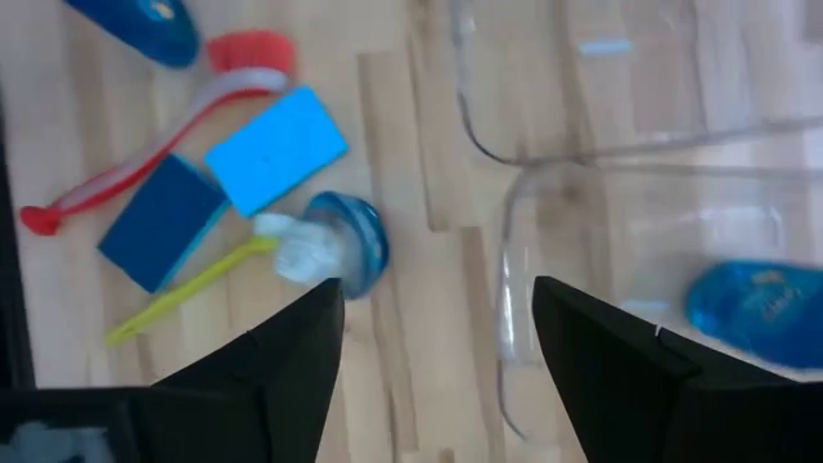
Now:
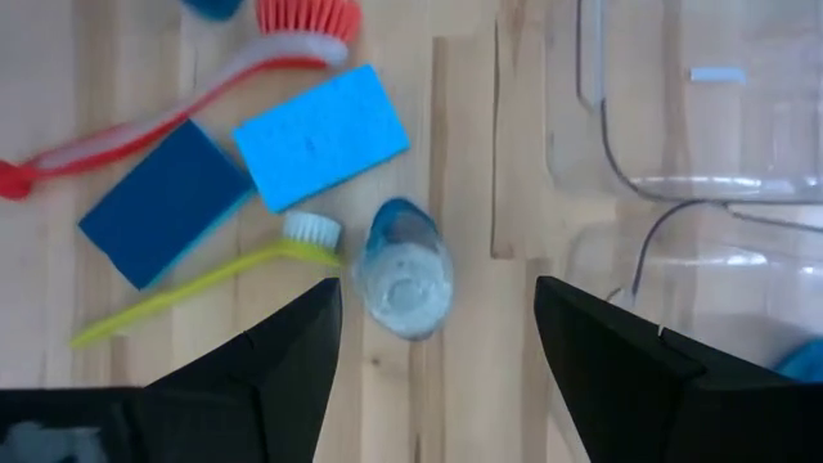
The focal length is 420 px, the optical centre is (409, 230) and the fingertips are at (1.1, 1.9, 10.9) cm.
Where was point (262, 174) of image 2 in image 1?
[233, 187]
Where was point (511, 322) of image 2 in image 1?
[454, 286]
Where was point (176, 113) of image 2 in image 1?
[159, 149]
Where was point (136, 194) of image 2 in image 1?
[138, 218]
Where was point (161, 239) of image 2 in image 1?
[162, 251]
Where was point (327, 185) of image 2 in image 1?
[285, 190]
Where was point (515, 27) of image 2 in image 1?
[423, 34]
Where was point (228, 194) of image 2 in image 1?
[208, 208]
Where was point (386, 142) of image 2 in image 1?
[327, 147]
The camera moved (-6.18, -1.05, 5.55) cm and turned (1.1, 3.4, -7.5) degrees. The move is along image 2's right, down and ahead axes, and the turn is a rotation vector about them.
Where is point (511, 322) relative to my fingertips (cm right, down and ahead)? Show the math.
In image 1: (454, 286)
Lens distortion: small
With the camera's turn undone = (454, 286) rotated by (-1.1, -3.4, 7.5) degrees = (421, 298)
Parallax in x = 421 − 511 = -90 px
Pixels from centre = 421 − 409 = 12 px
Depth = (focal length × move right − pixels from centre × move ahead) / parallax = (420 × (-6.18) − 12 × 5.55) / (-90) = (-2595.6 − 66.6) / (-90) = -2662.2 / (-90) = 29.6 cm
Right of the camera = (x − centre x) × depth / focal length = (511 − 409) × 29.6 / 420 = 7.2 cm
Down from the camera = (y − centre y) × depth / focal length = (322 − 230) × 29.6 / 420 = 6.5 cm
From the fingertips = (right, down, depth) − fingertips = (7.2, 6.5, 29.6) − (1.1, 1.9, 10.9) = (6.1, 4.6, 18.7) cm
Between the fingers? no
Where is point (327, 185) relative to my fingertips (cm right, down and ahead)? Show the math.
In image 1: (285, 190)
Lens distortion: small
With the camera's turn undone = (285, 190) rotated by (-1.1, -3.4, 7.5) degrees = (264, 180)
Parallax in x = 264 − 327 = -63 px
Pixels from centre = 264 − 409 = -145 px
Depth = (focal length × move right − pixels from centre × move ahead) / parallax = (420 × (-6.18) − (-145) × 5.55) / (-63) = (-2595.6 − (-804.75)) / (-63) = -1790.85 / (-63) = 28.4 cm
Right of the camera = (x − centre x) × depth / focal length = (327 − 409) × 28.4 / 420 = -5.5 cm
Down from the camera = (y − centre y) × depth / focal length = (185 − 230) × 28.4 / 420 = -3.0 cm
From the fingertips = (right, down, depth) − fingertips = (-5.5, -3.0, 28.4) − (1.1, 1.9, 10.9) = (-6.6, -4.9, 17.5) cm
Between the fingers? no
